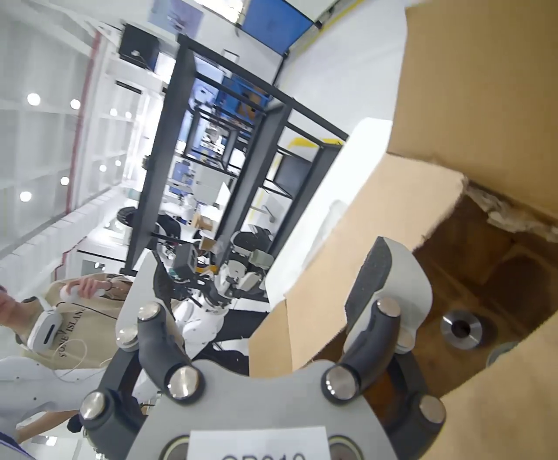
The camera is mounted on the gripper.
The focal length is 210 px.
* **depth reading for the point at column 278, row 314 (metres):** 0.32
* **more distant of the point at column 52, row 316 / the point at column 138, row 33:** point at column 138, row 33
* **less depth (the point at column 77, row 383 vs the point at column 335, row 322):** point at column 335, row 322
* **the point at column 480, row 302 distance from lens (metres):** 0.23
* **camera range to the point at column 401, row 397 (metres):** 0.07
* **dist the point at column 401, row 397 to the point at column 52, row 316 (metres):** 0.97
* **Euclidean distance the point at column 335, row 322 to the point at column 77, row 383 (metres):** 0.57
